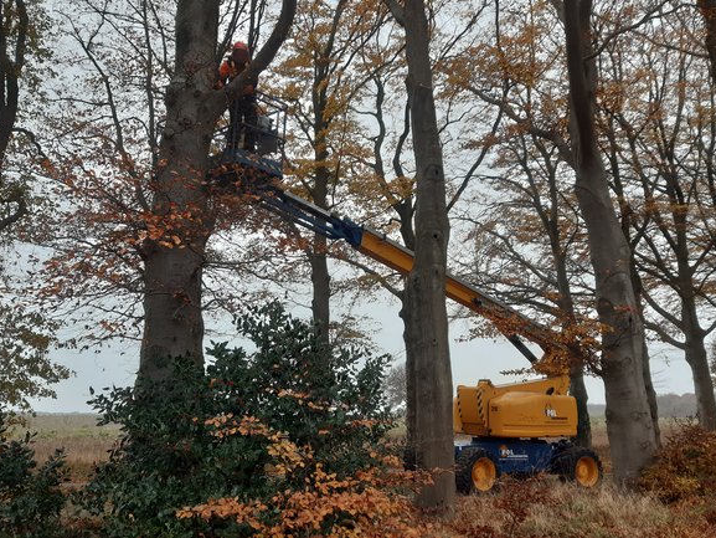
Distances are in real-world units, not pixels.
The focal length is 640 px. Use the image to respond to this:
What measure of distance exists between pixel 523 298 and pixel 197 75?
588 inches

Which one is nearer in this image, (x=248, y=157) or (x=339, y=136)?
(x=248, y=157)

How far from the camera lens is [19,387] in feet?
51.7

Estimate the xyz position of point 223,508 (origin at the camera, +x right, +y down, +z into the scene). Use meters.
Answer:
(-0.97, 1.72, 4.65)

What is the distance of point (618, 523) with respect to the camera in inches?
278

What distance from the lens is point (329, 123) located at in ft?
56.2

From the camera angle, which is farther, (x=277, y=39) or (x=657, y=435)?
(x=657, y=435)

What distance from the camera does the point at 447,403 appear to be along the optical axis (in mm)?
8155

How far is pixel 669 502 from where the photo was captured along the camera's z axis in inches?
366

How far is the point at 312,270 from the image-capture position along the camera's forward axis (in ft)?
54.8

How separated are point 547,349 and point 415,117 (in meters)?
5.90

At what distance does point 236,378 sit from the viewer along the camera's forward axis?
542cm

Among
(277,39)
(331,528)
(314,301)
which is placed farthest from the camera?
(314,301)

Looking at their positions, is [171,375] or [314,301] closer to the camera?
[171,375]

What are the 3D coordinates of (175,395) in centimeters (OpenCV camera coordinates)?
(-163, 113, 575)

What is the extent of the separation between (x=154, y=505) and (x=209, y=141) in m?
4.43

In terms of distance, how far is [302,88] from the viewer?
17564 millimetres

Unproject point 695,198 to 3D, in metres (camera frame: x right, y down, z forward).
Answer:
(10.30, -2.16, 19.68)

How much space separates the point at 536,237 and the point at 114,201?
656 inches

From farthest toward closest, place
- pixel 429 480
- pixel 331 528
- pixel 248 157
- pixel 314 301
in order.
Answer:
pixel 314 301 → pixel 248 157 → pixel 429 480 → pixel 331 528

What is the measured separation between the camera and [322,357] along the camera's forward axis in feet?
18.4

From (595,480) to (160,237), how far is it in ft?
37.5

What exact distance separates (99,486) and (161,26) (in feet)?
40.5
